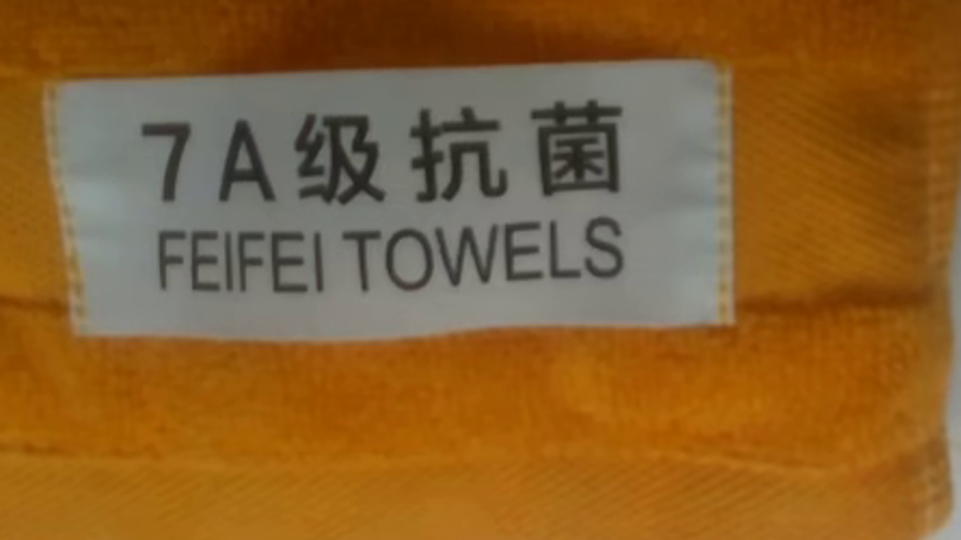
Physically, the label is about 0.080m in length.
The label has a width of 0.030m.
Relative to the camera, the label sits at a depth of 0.148m.
